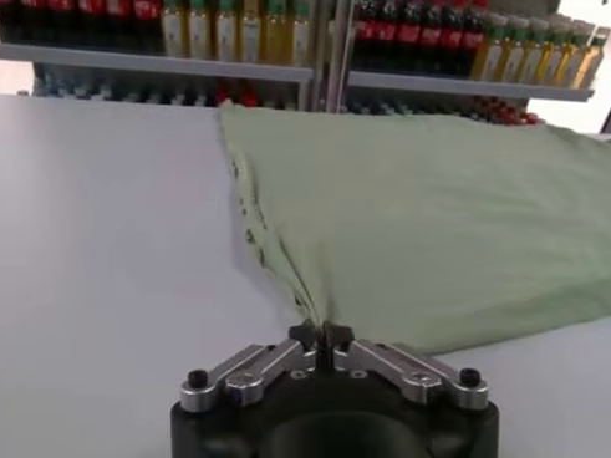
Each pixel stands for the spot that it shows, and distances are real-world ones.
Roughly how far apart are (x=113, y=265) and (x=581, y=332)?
30.5 cm

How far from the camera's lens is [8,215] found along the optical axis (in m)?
0.296

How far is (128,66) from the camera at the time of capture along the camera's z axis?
113.2cm

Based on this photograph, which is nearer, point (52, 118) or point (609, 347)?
point (609, 347)

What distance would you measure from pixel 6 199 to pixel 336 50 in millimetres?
975

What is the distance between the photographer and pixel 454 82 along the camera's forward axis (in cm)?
131.0

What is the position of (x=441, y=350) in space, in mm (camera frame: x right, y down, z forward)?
(76, 68, 231)

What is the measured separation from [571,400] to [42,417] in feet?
0.859

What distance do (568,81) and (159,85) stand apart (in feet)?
4.544

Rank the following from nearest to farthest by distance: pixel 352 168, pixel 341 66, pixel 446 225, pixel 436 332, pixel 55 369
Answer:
pixel 55 369 → pixel 436 332 → pixel 446 225 → pixel 352 168 → pixel 341 66

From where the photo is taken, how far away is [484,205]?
39.4 centimetres

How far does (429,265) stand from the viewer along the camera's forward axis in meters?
0.299

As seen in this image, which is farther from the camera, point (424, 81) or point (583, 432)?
point (424, 81)

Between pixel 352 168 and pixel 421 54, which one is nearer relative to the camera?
pixel 352 168

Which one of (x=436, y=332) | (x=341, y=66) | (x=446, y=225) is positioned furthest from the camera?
(x=341, y=66)

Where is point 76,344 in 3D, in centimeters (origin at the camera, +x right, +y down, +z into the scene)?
(-12.0, 6.0, 20.9)

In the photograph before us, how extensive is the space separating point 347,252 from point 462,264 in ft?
0.280

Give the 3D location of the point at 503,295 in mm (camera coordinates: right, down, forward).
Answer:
(133, 45, 277)

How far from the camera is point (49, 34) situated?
1.089m

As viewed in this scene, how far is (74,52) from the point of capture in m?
1.087

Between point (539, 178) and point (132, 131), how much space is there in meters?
0.462

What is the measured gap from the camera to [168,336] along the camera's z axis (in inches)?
8.74

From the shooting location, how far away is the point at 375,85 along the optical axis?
1.280 metres
